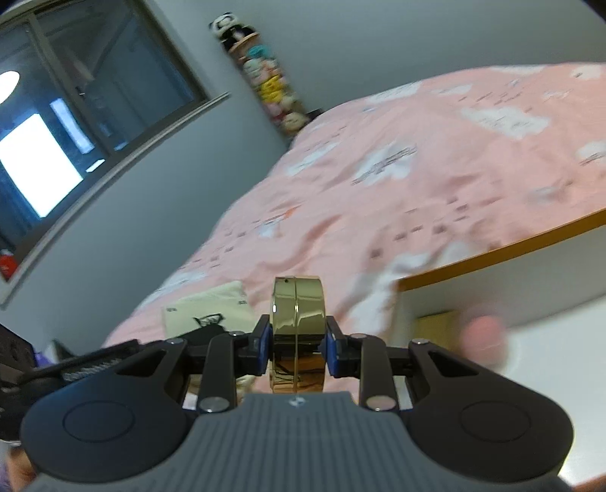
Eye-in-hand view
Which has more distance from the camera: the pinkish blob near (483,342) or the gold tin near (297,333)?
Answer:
pinkish blob
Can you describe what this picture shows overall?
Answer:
A black gripper is in the foreground, with a shiny gold object between its fingers. Behind it are patterned bedding and an open white container with a pink item inside. A dark window and a hanging column of soft toys are visible against a grey wall.
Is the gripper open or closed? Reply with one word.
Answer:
Closed
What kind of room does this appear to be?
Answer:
It appears to be a bedroom.
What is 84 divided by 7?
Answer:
It is 12.
